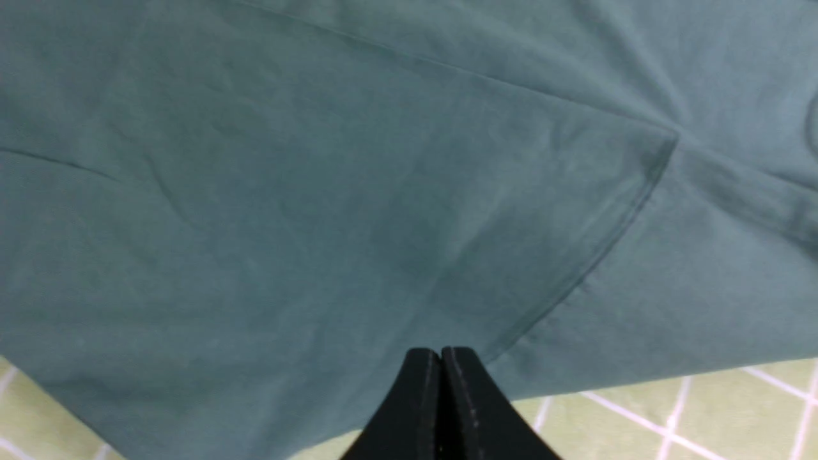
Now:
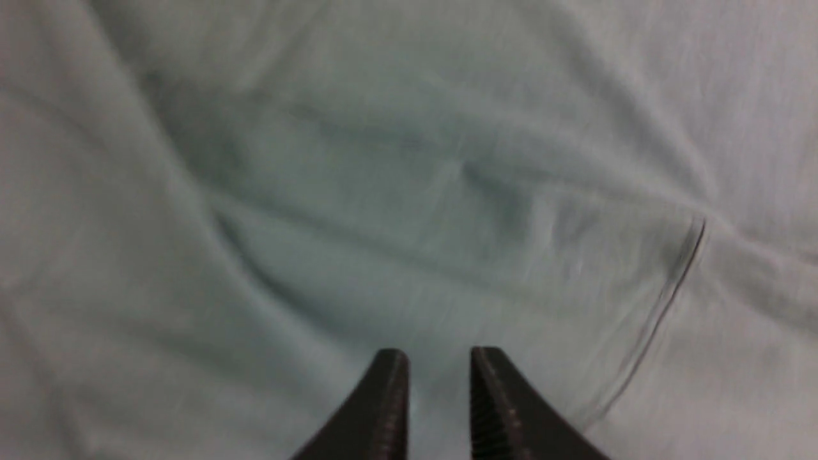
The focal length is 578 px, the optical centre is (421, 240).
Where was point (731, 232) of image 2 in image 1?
[699, 149]
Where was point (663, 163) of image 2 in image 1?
[645, 91]
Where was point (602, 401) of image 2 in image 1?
[585, 270]
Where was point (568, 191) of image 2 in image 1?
[566, 105]
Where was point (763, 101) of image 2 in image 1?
[729, 54]
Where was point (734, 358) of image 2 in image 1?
[698, 245]
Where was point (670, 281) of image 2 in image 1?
[647, 180]
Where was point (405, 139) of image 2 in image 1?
[431, 52]
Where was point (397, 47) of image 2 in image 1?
out of view
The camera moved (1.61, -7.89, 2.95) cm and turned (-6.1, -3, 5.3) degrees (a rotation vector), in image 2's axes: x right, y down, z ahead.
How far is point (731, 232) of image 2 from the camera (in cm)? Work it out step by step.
In image 1: (699, 149)
Lens distortion: small
Without the rotation = (699, 149) rotated by (6.1, 3, -5.3) degrees = (732, 53)
Disparity in y = 53 - 232 = -179 px
Pixels from centre = 53 - 240 = -187 px
Depth = (focal length × move down - pixels from centre × move ahead) / disparity = (578 × (-7.89) - (-187) × 2.95) / (-179) = (-4560.42 - (-551.65)) / (-179) = -4008.77 / (-179) = 22.4 cm
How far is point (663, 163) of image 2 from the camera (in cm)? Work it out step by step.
In image 1: (645, 91)
Lens distortion: small
Without the rotation = (645, 91) rotated by (6.1, 3, -5.3) degrees = (671, -4)
Disparity in y = -4 - 163 = -167 px
Pixels from centre = -4 - 240 = -244 px
Depth = (focal length × move down - pixels from centre × move ahead) / disparity = (578 × (-7.89) - (-244) × 2.95) / (-167) = (-4560.42 - (-719.8)) / (-167) = -3840.62 / (-167) = 23.0 cm
